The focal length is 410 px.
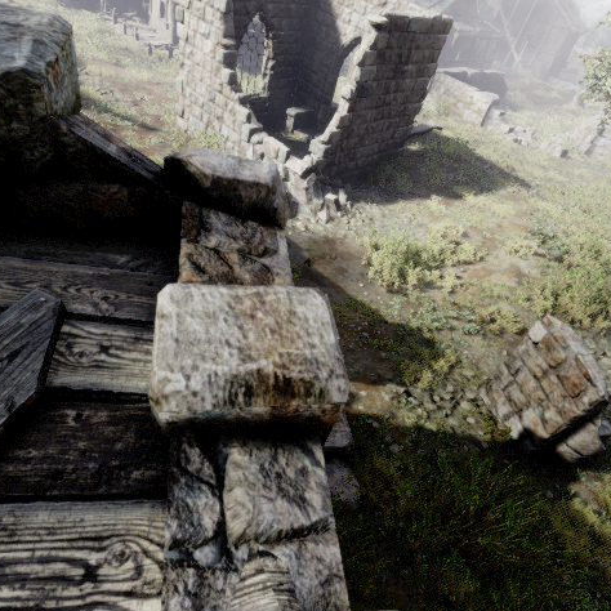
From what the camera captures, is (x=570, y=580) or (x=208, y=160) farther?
(x=570, y=580)

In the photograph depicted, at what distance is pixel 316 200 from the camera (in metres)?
12.2

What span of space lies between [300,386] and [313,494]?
44 centimetres

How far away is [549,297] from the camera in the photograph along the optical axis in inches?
356

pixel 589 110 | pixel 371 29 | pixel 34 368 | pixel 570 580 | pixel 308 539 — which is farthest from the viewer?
pixel 589 110

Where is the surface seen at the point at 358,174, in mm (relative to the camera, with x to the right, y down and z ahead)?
(1923, -4674, 14739)

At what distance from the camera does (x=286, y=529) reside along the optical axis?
4.89 feet

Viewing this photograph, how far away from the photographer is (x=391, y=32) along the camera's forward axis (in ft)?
37.1

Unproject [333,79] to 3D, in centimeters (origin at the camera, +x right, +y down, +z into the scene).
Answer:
(112, -903, 1653)

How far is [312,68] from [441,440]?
629 inches

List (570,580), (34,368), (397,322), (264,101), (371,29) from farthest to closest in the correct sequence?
(264,101)
(371,29)
(397,322)
(570,580)
(34,368)

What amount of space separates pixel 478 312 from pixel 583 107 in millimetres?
41536

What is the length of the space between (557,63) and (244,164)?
72.9m

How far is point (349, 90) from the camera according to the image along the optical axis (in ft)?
38.1

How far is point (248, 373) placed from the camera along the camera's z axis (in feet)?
5.18

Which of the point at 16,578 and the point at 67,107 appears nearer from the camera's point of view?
the point at 16,578

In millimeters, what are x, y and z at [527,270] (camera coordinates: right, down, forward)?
(5634, -898, 10321)

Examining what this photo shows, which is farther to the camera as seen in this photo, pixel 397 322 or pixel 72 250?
pixel 397 322

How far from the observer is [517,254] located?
10764 millimetres

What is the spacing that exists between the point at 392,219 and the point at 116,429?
1207 centimetres

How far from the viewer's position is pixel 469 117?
2713cm

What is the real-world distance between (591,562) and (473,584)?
1936mm

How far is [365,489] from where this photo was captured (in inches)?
196
